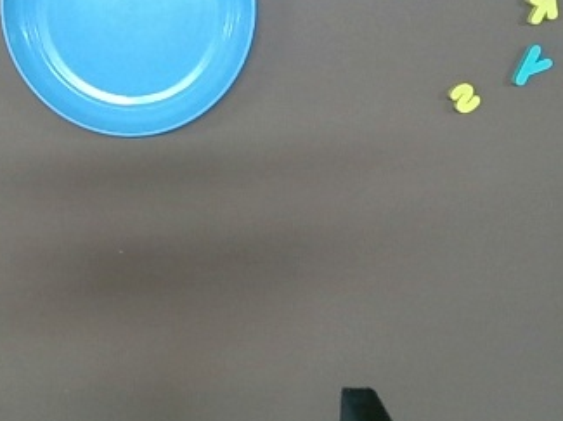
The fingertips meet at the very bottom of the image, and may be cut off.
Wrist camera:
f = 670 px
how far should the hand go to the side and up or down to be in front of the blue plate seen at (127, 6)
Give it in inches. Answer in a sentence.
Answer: Go 1.5 in left and 5.7 in up.
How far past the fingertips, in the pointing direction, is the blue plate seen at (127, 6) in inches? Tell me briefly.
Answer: Roughly 15.2 in ahead of the tips.
